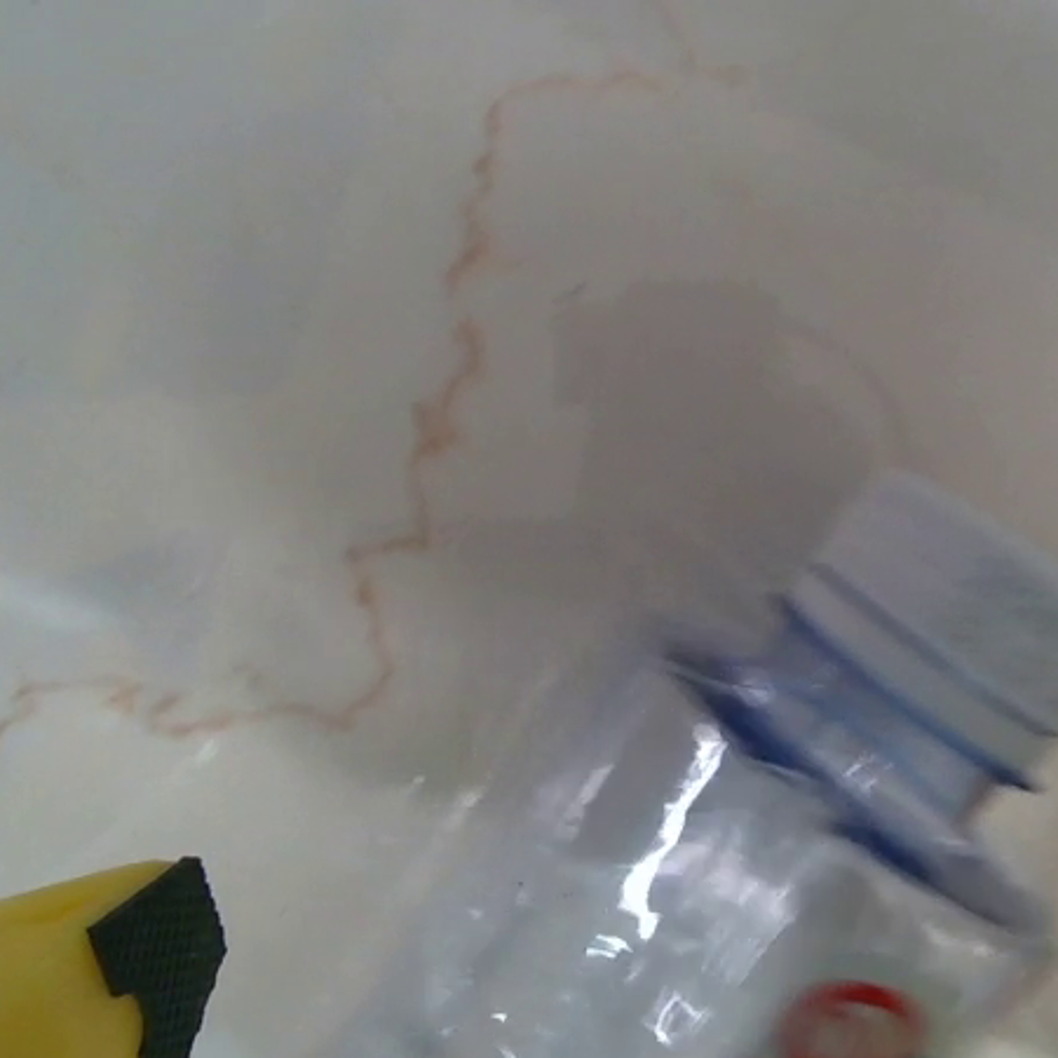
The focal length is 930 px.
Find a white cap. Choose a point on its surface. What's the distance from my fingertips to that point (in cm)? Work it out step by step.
Where the fingertips would meet: pixel (662, 905), depth ~ 9.4 cm
White cap: pixel (970, 627), depth ~ 11.9 cm
Ahead = object depth - fingertip depth = 11.9 - 9.4 = 2.5 cm
Right of the fingertips ~ 4.0 cm
Down from the fingertips ~ -2.6 cm
Total distance = sqrt(ahead**2 + right**2 + down**2) = sqrt(2.5**2 + 4.0**2 + (-2.6)**2) = 5.4 cm
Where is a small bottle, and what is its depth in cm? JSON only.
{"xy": [726, 909], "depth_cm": 12.0}
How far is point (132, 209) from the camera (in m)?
0.116
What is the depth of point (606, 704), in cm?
12.7
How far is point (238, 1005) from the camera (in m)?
0.138
